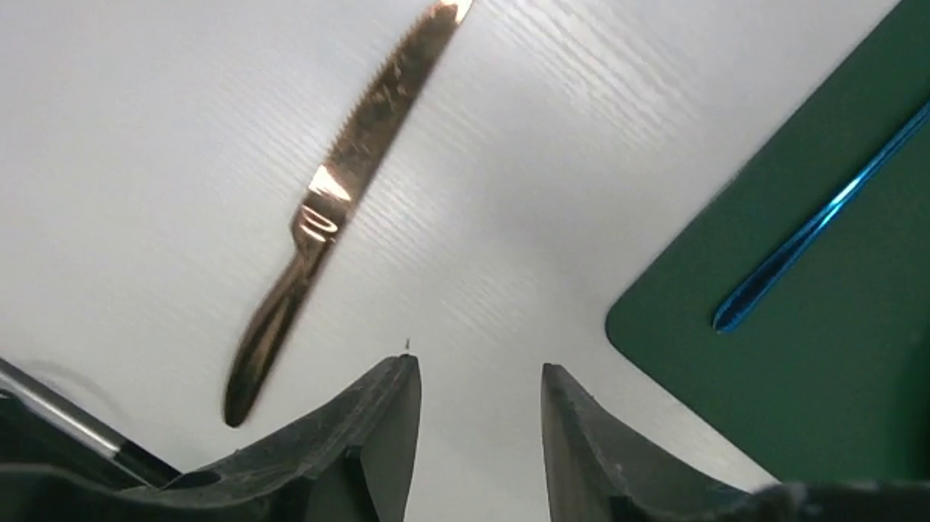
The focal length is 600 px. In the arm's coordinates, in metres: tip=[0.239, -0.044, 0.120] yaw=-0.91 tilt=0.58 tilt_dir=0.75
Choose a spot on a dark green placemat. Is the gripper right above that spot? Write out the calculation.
Dark green placemat: at (840, 380)
Going straight down, the gripper lands at: (502, 266)
Gap right in the picture ≈ 0.148 m
Gap up in the picture ≈ -0.049 m
Picture right, in the arm's axes = (cos(yaw), sin(yaw)) = (cos(-0.91), sin(-0.91)) = (0.614, -0.790)
Picture up, in the arm's axes = (-sin(yaw), cos(yaw)) = (0.790, 0.614)
Move = gap right * picture right + gap up * picture up = 0.148 * (0.614, -0.790) + (-0.049) * (0.790, 0.614) = (0.052, -0.147) m
New position = tip + move = (0.239, -0.044) + (0.052, -0.147) = (0.291, -0.191) m
Length of the move = sqrt(0.052^2 + (-0.147)^2) = 0.156 m
Lined up (within 0.02 m)? 0.156 >= 0.02, so no
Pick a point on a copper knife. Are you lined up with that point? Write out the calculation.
Copper knife: at (338, 186)
Going straight down, the gripper lands at: (502, 266)
Gap right in the picture ≈ -0.067 m
Gap up in the picture ≈ 0.033 m
Picture right, in the arm's axes = (cos(yaw), sin(yaw)) = (cos(-0.91), sin(-0.91)) = (0.614, -0.790)
Picture up, in the arm's axes = (-sin(yaw), cos(yaw)) = (0.790, 0.614)
Move = gap right * picture right + gap up * picture up = -0.067 * (0.614, -0.790) + 0.033 * (0.790, 0.614) = (-0.015, 0.073) m
New position = tip + move = (0.239, -0.044) + (-0.015, 0.073) = (0.224, 0.029) m
Length of the move = sqrt((-0.015)^2 + 0.073^2) = 0.075 m
Lined up (within 0.02 m)? 0.075 >= 0.02, so no
